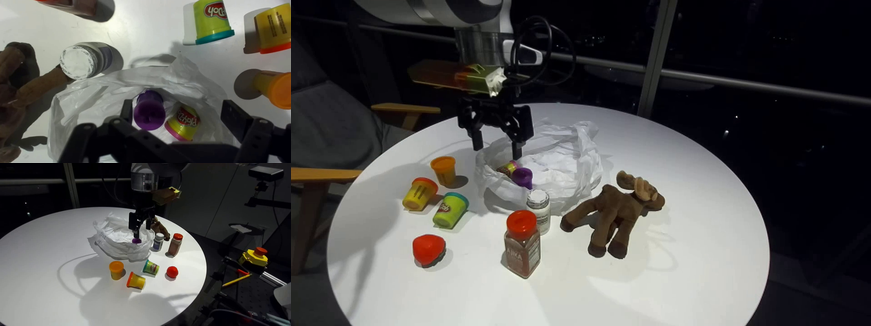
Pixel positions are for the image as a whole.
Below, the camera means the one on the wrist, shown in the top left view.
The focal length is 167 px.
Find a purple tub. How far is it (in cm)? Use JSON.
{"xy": [149, 113], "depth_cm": 23.0}
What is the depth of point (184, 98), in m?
0.227
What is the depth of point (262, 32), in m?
0.227
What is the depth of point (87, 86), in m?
0.229
